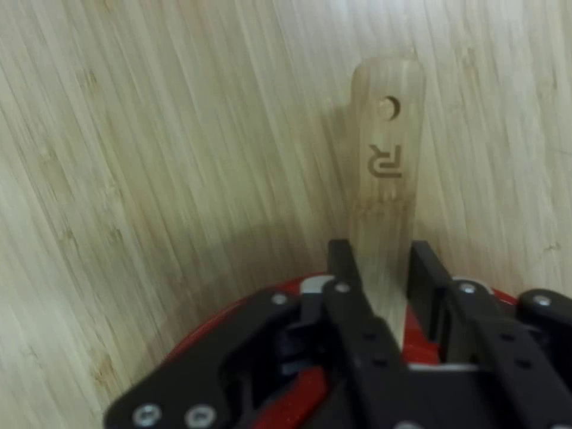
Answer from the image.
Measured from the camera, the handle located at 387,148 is 146 millimetres away.
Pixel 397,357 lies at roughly 89 millimetres from the camera.
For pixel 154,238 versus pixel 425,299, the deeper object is pixel 154,238.
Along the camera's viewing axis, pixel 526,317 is 116 millimetres out.
